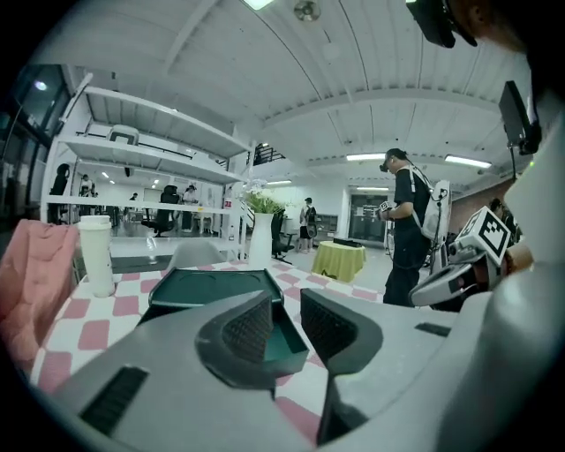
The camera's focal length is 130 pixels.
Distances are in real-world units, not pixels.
Prompt: Please estimate how far the spot at pixel [233, 157] lies from the spot at pixel [214, 225].
Response: Roughly 7.9 feet in a straight line.

Prompt: Along the viewing direction, how far away is the open green box at [212, 287]?
Response: Approximately 0.8 feet.

Prompt: how far between the spot at pixel [199, 288] and the tall white vase at [262, 237]
Response: The distance is about 1.0 feet.

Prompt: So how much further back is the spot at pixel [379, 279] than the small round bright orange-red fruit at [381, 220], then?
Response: This photo doesn't show any small round bright orange-red fruit.

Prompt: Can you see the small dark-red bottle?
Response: Nope.

